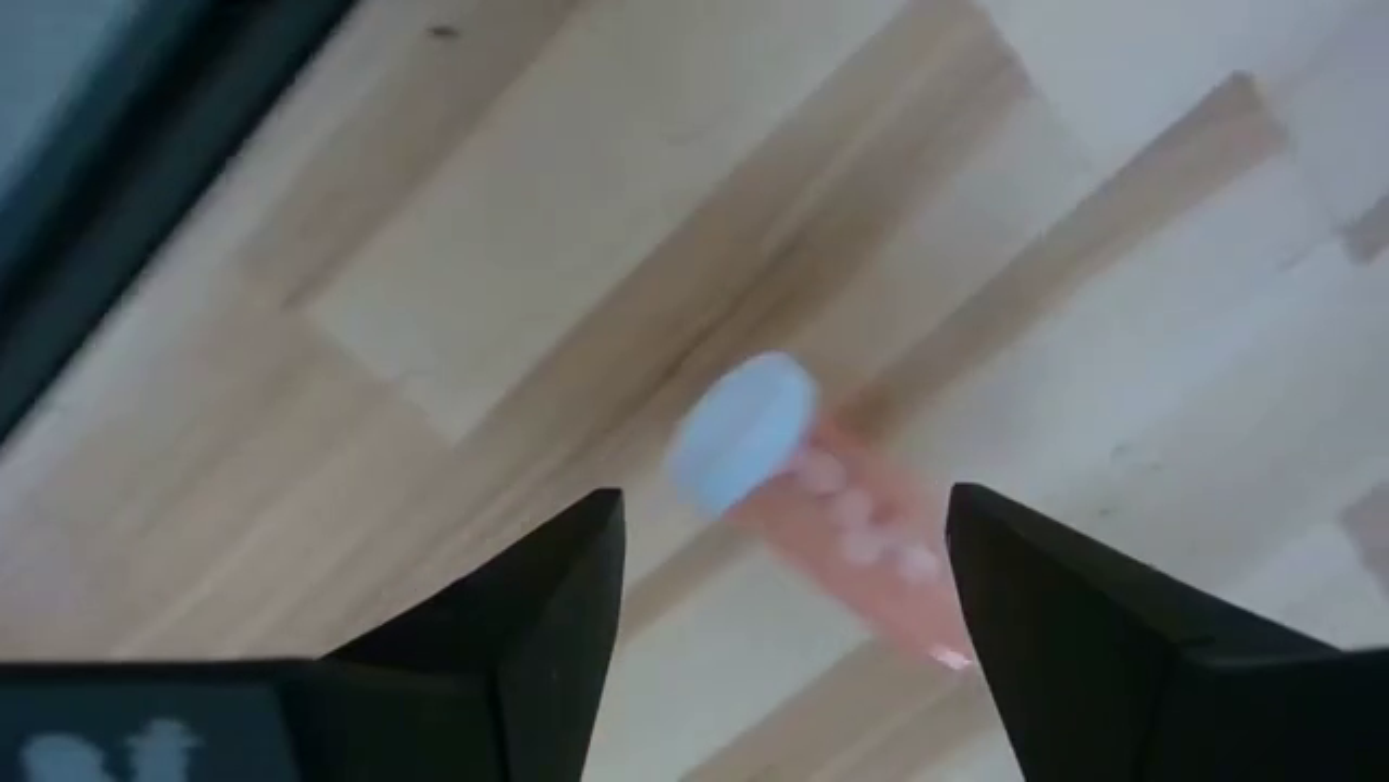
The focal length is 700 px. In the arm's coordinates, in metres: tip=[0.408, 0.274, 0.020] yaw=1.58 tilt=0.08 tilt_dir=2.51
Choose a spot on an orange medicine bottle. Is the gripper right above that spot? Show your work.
Orange medicine bottle: pixel (836, 511)
Spot straight below the gripper: (764, 477)
Error right in the image ~ 0.015 m
Error up in the image ~ -0.011 m
Image right, in the arm's axes = (cos(yaw), sin(yaw)) = (cos(1.58), sin(1.58)) = (-0.009, 1.000)
Image up, in the arm's axes = (-sin(yaw), cos(yaw)) = (-1.000, -0.009)
Move = error right * image right + error up * image up = 0.015 * (-0.009, 1.000) + (-0.011) * (-1.000, -0.009) = (0.011, 0.015) m
Goal = tip + move = (0.408, 0.274) + (0.011, 0.015) = (0.419, 0.289) m
Distance to move = sqrt(0.011**2 + 0.015**2) = 0.019 m
Lined up (within 0.02 m)? 0.019 < 0.02, so yes
